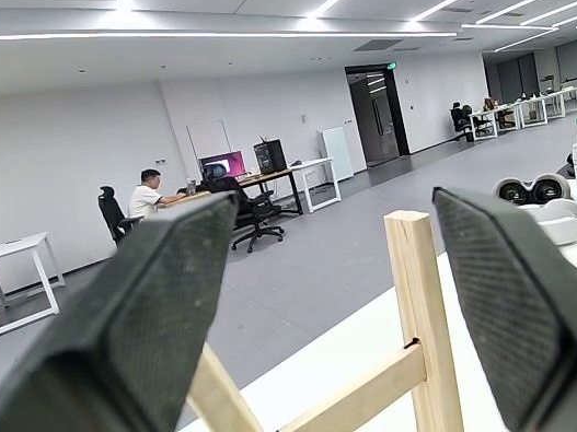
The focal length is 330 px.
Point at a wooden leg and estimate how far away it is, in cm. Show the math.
Pixel: (410, 235)
Edge pixels: (402, 325), (446, 318)
Apparent size = √((446 - 402)² + (325 - 318)²) = 45 px
Physical size ≈ 3.0 cm
Depth = focal length · physical size / apparent size = 330 · 3.0 / 45 = 22.0 cm
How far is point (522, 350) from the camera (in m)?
0.062
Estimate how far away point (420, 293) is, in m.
0.221
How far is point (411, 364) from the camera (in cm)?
21.5
